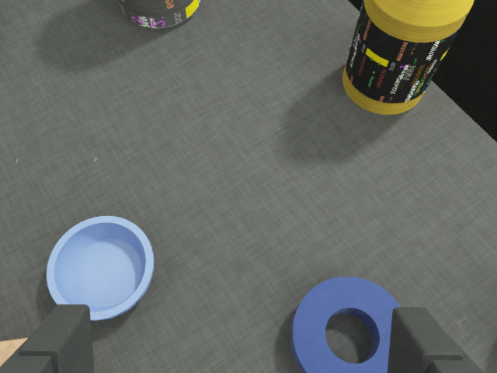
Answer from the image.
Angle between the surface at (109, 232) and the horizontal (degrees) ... 61
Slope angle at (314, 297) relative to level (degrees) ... 0
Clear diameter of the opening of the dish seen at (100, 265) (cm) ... 6
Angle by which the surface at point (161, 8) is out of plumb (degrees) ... 0
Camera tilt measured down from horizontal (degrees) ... 64
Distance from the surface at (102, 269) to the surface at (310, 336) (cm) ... 14
